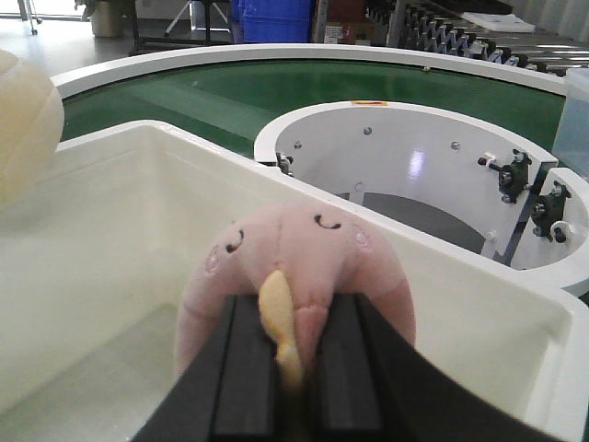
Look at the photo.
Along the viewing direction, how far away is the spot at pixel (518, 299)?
About 27.2 centimeters from the camera.
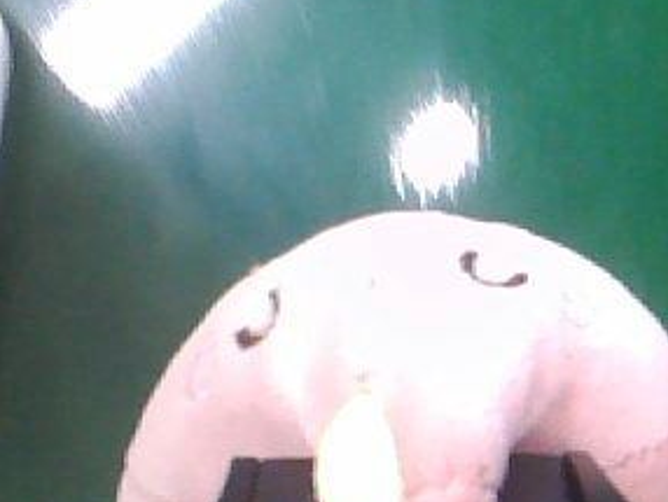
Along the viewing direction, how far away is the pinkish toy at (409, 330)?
About 11.4 centimeters from the camera.
